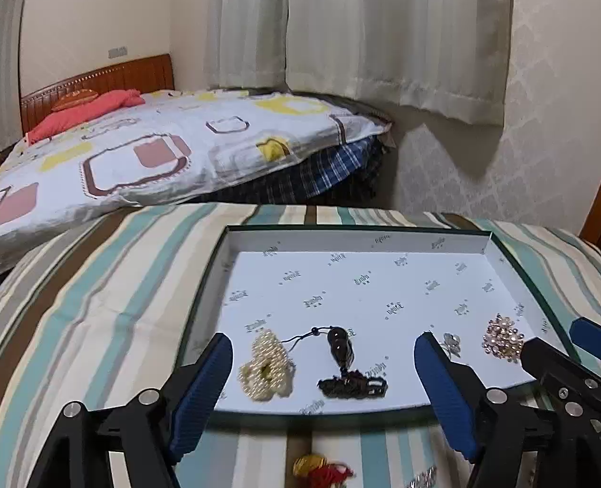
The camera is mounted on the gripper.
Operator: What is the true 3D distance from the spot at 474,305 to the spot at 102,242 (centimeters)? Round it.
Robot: about 49 cm
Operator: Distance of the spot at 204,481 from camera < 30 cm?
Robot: yes
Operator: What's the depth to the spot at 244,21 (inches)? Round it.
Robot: about 41 in
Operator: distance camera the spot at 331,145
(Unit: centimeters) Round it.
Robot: about 80 cm
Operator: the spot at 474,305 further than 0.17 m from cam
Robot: yes
